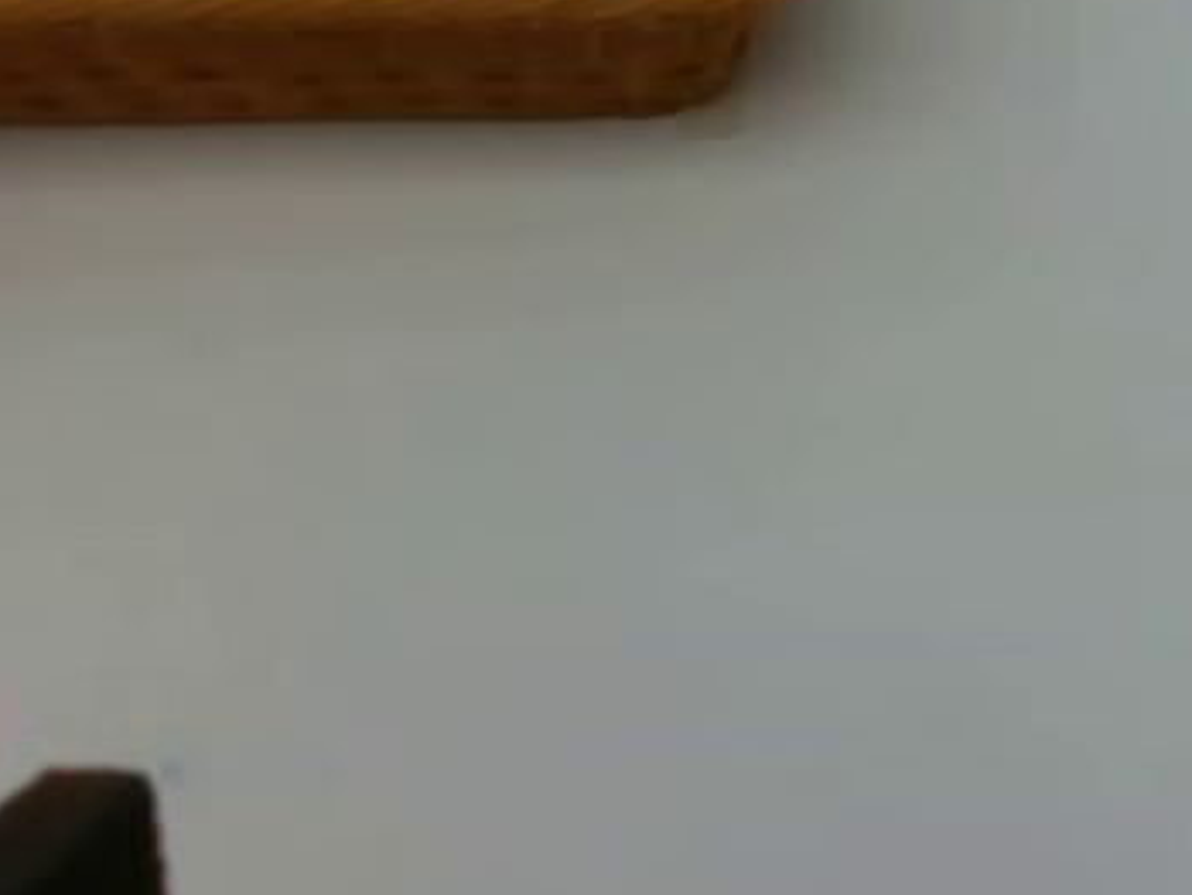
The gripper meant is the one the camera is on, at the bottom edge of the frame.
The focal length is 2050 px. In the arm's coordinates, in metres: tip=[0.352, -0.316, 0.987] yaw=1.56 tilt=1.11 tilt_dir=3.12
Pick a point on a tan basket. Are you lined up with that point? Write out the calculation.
Tan basket: at (292, 56)
Going straight down, the gripper lands: below the picture
Offset right in the picture ≈ -0.125 m
Offset up in the picture ≈ 0.312 m
Picture right, in the arm's axes = (cos(yaw), sin(yaw)) = (cos(1.56), sin(1.56)) = (0.011, 1.000)
Picture up, in the arm's axes = (-sin(yaw), cos(yaw)) = (-1.000, 0.011)
Move = offset right × picture right + offset up × picture up = -0.125 × (0.011, 1.000) + 0.312 × (-1.000, 0.011) = (-0.313, -0.122) m
New position = tip + move = (0.352, -0.316) + (-0.313, -0.122) = (0.039, -0.438) m
Distance to move = √((-0.313)² + (-0.122)²) = 0.336 m
Lined up (within 0.02 m)? 0.336 ≥ 0.02, so no
